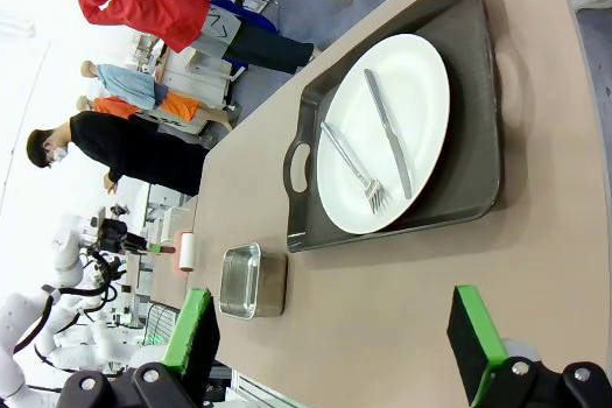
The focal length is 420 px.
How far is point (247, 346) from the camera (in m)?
0.756
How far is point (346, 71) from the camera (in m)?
0.630
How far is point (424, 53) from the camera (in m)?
0.476
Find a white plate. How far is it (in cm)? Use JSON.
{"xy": [407, 67], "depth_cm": 50.4}
